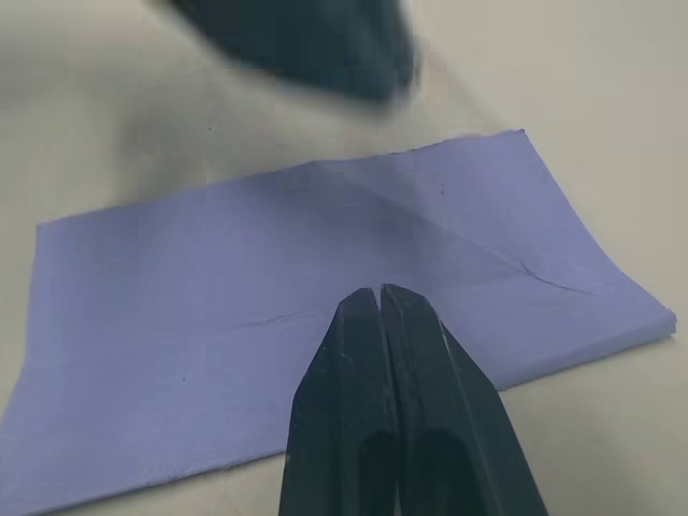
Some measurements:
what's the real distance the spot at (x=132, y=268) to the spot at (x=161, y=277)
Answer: 0.4 inches
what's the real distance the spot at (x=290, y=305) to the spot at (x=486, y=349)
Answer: 1.9 inches
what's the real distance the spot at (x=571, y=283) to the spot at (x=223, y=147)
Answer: 4.4 inches
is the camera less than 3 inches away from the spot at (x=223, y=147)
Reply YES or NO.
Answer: NO
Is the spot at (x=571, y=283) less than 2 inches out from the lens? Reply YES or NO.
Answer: NO
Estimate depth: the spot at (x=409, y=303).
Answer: 3.1 inches
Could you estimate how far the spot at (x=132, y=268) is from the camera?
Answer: 4.6 inches
